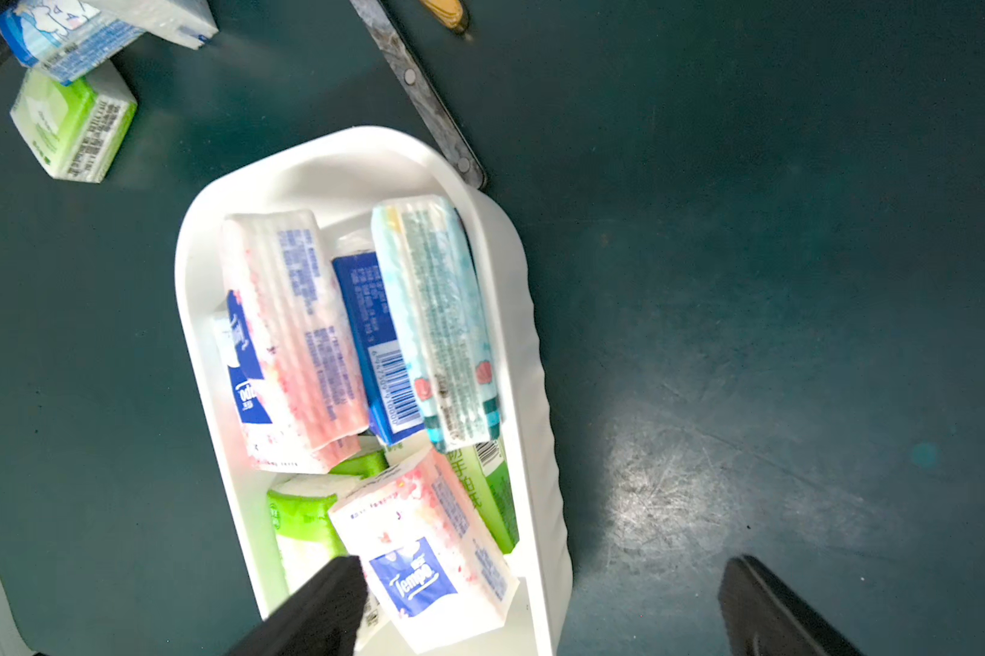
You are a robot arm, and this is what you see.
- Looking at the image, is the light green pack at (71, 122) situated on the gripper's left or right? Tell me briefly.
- Left for the light green pack at (71, 122).
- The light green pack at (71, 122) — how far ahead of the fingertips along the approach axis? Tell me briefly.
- 23.0 cm more.
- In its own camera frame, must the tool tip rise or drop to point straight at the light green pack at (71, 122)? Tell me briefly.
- Up.
